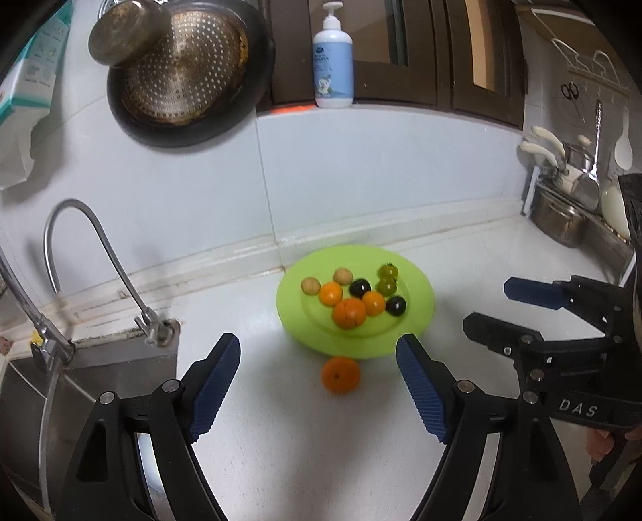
depth from camera for the spot at [456, 243]
A) 29.7 cm
B) 44.6 cm
C) 67.0 cm
D) 19.8 cm
B
Tell me if the spot at [179, 414] is nearer to the camera than 3 cm.
A) No
B) Yes
A
Is the spot at [133, 224] out past 20 cm from the camera?
A) Yes
B) No
A
